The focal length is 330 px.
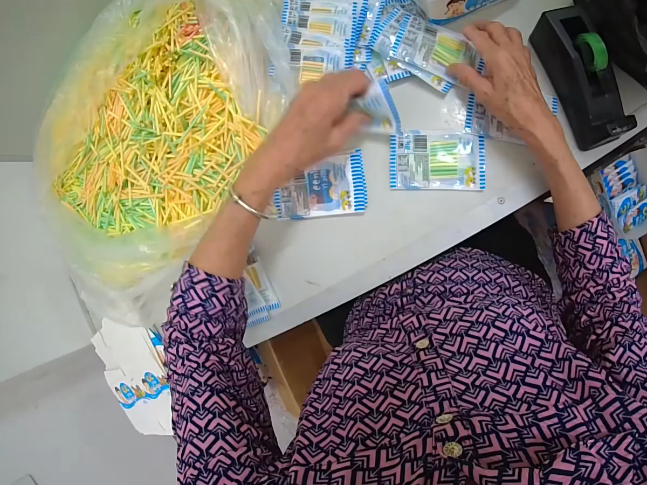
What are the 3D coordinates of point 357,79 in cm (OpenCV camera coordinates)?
(2.8, -14.7, 27.2)

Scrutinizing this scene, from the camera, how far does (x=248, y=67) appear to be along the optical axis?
0.362 m

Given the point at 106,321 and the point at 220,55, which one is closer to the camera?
the point at 220,55

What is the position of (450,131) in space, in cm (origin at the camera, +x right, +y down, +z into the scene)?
(13.6, -12.0, 32.5)

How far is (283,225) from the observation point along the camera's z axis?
40.6 cm

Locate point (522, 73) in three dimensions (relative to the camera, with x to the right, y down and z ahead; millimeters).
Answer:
(179, -155, 233)

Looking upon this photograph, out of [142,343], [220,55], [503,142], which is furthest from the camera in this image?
[142,343]

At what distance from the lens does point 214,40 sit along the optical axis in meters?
0.345

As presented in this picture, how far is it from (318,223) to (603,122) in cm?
34.3

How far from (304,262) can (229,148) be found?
0.178m

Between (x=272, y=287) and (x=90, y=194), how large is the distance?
32.9cm

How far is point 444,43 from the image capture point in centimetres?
30.1

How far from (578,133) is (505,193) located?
115 millimetres

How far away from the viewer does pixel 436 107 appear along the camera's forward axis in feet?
1.076

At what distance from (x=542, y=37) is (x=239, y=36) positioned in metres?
0.351

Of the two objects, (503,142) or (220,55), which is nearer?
(503,142)

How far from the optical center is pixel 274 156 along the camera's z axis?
0.906 feet

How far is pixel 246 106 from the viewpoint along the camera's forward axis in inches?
15.10

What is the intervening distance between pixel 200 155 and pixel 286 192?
127mm

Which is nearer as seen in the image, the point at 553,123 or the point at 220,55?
the point at 553,123

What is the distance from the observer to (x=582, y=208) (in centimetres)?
24.0

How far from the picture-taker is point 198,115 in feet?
1.308

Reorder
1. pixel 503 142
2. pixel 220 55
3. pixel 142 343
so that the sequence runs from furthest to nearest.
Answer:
pixel 142 343, pixel 220 55, pixel 503 142
